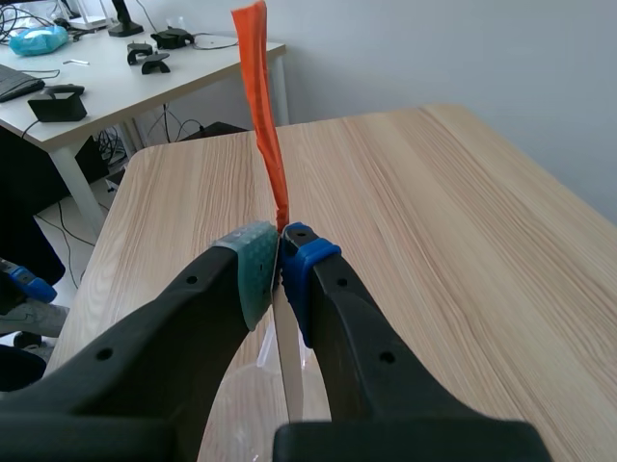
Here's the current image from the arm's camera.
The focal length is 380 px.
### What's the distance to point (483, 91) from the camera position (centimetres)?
The depth is 84.5 cm.

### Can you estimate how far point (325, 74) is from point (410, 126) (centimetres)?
The distance is about 53.5 cm.

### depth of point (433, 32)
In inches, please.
Point (433, 32) sits about 33.0 in away.

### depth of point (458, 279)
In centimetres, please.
Point (458, 279) sits about 38.0 cm away.

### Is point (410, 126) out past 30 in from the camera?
nope

